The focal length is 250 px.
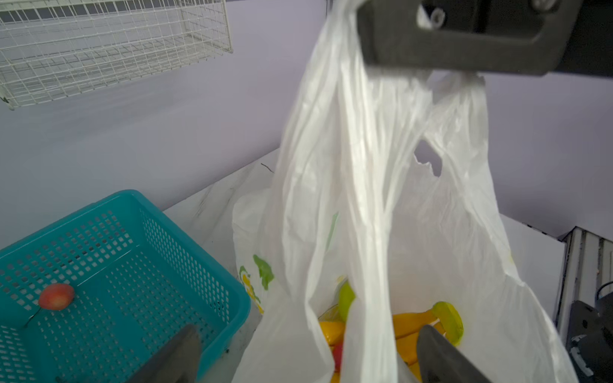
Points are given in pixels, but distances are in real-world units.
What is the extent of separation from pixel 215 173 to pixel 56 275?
356 mm

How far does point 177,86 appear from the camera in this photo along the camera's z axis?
52.2cm

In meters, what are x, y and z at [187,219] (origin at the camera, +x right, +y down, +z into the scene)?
(-0.265, 0.059, 0.571)

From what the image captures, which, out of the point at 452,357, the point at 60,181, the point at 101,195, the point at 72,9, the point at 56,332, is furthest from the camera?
the point at 101,195

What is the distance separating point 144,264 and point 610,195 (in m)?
0.938

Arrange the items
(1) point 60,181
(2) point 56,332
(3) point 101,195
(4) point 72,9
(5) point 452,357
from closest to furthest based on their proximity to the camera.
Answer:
1. (5) point 452,357
2. (4) point 72,9
3. (2) point 56,332
4. (1) point 60,181
5. (3) point 101,195

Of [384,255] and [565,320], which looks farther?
[565,320]

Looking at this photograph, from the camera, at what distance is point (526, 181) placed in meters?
0.589

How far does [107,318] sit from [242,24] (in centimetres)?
58.3

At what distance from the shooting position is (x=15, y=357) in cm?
34.5

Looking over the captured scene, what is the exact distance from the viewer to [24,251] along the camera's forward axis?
38.9cm

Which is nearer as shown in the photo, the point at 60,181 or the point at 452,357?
the point at 452,357

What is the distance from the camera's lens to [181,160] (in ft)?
1.950

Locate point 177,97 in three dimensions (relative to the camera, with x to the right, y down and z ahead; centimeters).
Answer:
(-26.7, -18.1, 53.1)

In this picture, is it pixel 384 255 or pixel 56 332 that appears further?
pixel 56 332

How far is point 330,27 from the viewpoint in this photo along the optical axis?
2.58 inches

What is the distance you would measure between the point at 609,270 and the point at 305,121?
755mm

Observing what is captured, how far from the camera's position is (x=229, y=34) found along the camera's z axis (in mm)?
374

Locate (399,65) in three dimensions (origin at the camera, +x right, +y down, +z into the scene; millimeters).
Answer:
(25, -32, 69)

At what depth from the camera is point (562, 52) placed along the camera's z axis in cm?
8.4

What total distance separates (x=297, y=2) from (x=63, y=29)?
0.480 metres

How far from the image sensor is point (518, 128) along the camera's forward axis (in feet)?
1.827

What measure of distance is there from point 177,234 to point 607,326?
619 millimetres
